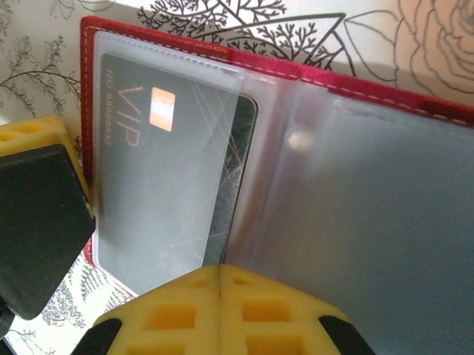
how far in front of the tool tip is the grey credit card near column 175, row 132, along the approach The grey credit card: 1.7 centimeters.
Measure how far the card holder near column 324, row 181 is from the gripper's fingertips. The card holder near column 324, row 181 is 4.3 centimeters away.
L/R offset to the grey credit card from the tips? Should be 1.2 centimeters to the left.
how far is the grey credit card off the gripper line vertically in the hand cam I'd say 4.0 centimeters up.
